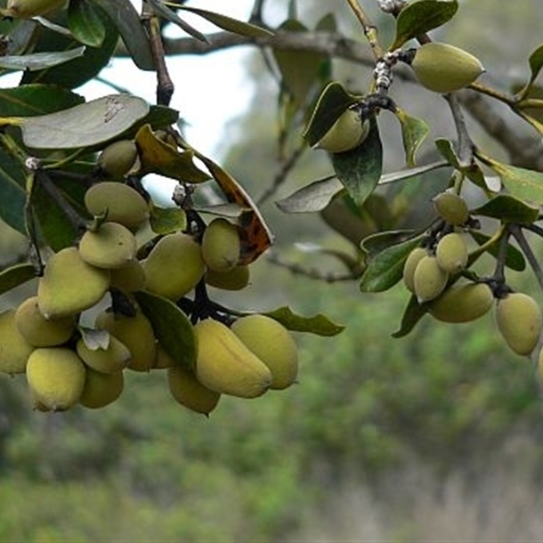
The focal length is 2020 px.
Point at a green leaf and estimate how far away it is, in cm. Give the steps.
Pixel: (84, 123)
Endpoints: (23, 138), (149, 108)
Apparent span = sqrt((149 - 23)^2 + (138 - 108)^2) = 130 px
Physical span: about 4.2 cm
Distance = focal length * physical span / apparent span = 2020 * 4.2 / 130 = 65.3 cm
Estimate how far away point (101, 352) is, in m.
0.660
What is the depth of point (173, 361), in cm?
68.5
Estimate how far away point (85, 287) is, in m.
0.641
